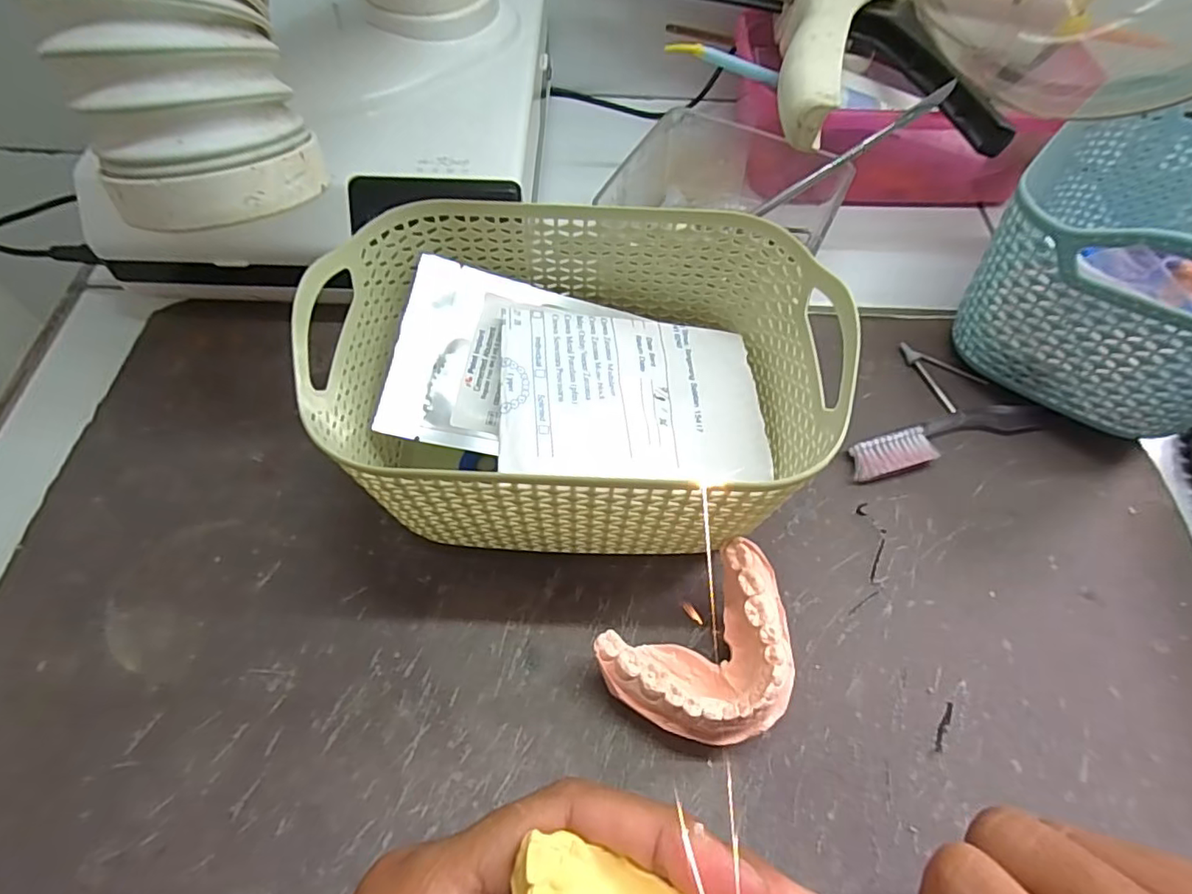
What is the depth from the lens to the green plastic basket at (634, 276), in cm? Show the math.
Opposite edges: (291, 368), (856, 393)
True span parallel to the image plane ≈ 22.2 cm
Apparent span = √((856 − 291)² + (393 − 368)²) = 566 px
Focal length ≈ 580 px
Depth = focal length × true span / apparent span = 580 × 22.2 / 566 = 22.7 cm
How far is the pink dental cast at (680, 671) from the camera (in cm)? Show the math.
Opposite edges: (610, 692), (775, 574)
True span parallel to the image plane ≈ 7.2 cm
Apparent span = √((775 − 610)² + (692 − 574)²) = 203 px
Depth = focal length × true span / apparent span = 580 × 7.2 / 203 = 20.6 cm
